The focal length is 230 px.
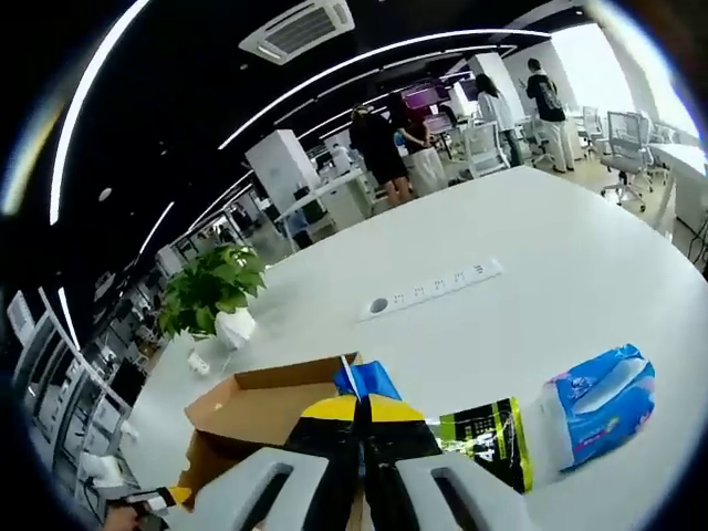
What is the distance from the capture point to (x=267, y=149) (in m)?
4.634

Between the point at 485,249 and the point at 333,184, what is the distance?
3.216 metres

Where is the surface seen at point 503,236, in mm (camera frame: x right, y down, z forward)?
(322, -112, 458)

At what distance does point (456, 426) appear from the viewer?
0.221 metres

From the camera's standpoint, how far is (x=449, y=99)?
90.98 inches

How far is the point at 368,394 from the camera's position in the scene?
10.8 centimetres

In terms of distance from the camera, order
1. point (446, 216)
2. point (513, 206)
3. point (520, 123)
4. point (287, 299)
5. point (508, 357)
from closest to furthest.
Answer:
point (508, 357)
point (513, 206)
point (446, 216)
point (287, 299)
point (520, 123)

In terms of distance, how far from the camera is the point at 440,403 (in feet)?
0.858

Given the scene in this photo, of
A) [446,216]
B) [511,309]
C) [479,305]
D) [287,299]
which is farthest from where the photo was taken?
[287,299]

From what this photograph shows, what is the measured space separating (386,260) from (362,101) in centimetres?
653.7

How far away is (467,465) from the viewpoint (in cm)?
5.0

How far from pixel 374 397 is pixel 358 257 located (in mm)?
639

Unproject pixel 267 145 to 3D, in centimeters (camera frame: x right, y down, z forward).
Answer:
(-230.8, -337.9, 458.0)

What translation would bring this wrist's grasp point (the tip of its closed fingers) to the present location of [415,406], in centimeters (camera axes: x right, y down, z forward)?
(5.8, 10.5, 14.8)

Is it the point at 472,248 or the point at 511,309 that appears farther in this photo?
the point at 472,248

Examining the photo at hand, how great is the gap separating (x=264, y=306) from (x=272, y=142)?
5456 millimetres

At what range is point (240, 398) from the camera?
37.3 centimetres

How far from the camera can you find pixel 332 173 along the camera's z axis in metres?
4.823

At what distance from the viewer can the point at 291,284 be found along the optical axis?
32.32 inches

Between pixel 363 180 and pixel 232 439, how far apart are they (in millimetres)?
3495

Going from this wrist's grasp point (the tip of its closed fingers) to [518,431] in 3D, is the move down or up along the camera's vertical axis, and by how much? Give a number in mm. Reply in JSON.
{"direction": "down", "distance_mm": 102}

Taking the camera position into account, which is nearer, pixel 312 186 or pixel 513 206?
pixel 513 206

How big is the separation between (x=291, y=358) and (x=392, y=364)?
245 mm

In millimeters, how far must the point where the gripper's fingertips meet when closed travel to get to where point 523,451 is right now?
194

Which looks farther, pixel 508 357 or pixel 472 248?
pixel 472 248

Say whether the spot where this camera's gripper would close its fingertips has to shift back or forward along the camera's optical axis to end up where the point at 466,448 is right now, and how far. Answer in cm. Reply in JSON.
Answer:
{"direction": "forward", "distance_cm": 6.4}

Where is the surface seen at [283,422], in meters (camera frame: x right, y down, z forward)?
(-0.105, 0.181, 0.260)
